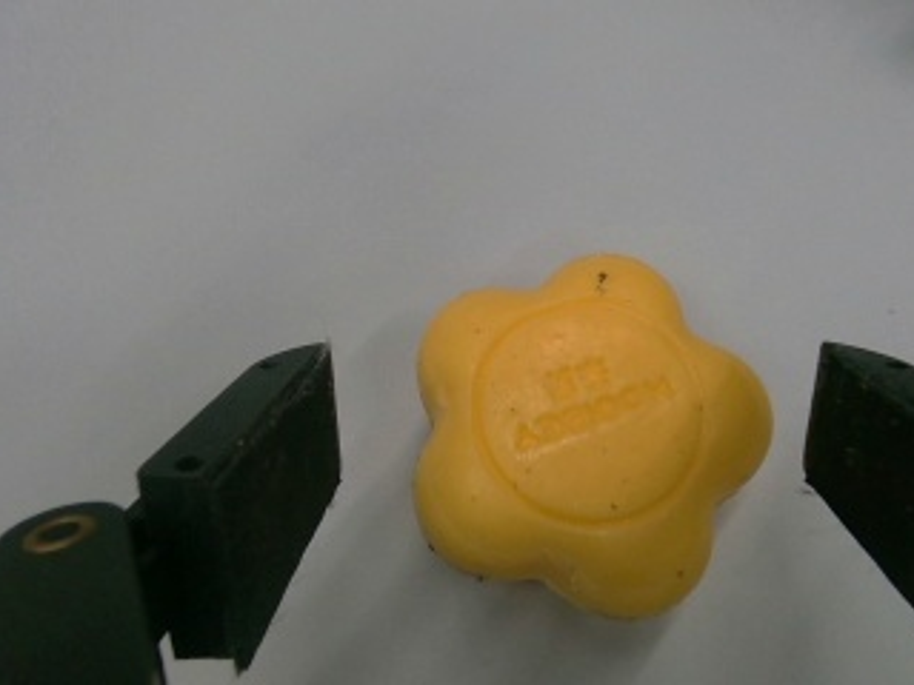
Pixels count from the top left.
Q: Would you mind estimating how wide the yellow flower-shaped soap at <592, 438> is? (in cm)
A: About 6.0 centimeters.
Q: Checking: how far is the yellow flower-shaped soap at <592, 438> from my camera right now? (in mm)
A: About 101 millimeters.
